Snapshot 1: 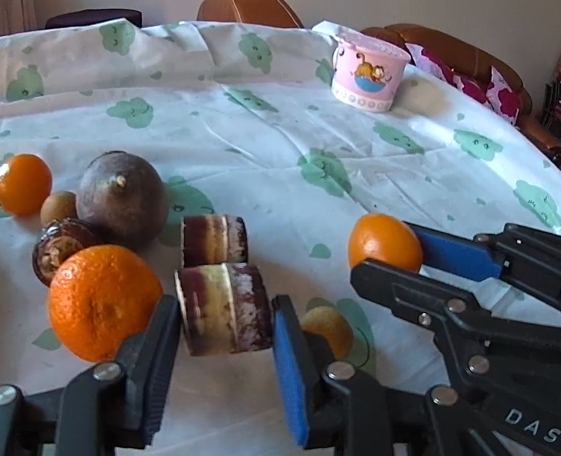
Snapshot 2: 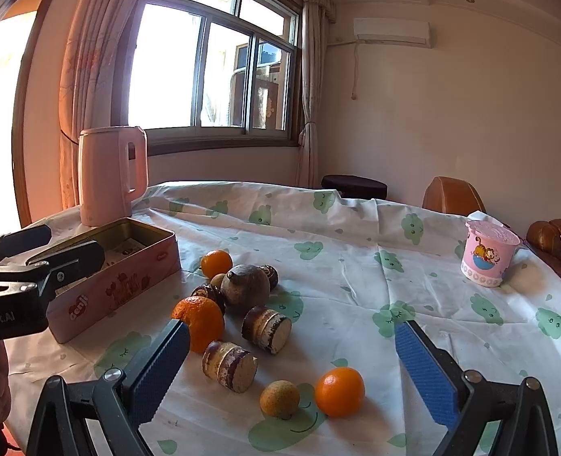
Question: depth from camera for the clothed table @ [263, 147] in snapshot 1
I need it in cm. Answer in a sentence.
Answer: That's 27.7 cm.

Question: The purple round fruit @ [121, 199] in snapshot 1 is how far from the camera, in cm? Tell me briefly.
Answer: Close to 14.2 cm.

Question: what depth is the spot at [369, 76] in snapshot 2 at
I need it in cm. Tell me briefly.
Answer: 208.3 cm.

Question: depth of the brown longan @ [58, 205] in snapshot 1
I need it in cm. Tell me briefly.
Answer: Approximately 15.0 cm.

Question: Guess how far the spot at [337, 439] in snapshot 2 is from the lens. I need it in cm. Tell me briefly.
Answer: Approximately 11.2 cm.

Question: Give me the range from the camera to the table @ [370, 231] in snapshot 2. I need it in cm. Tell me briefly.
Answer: About 41.2 cm from the camera.

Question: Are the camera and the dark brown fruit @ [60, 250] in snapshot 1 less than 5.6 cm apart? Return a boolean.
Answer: false

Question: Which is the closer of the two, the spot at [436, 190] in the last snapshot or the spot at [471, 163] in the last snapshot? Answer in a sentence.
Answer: The spot at [436, 190] in the last snapshot is nearer the lens.

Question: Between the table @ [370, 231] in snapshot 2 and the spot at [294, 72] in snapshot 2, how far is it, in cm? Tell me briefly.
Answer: Looks like 229.7 cm.

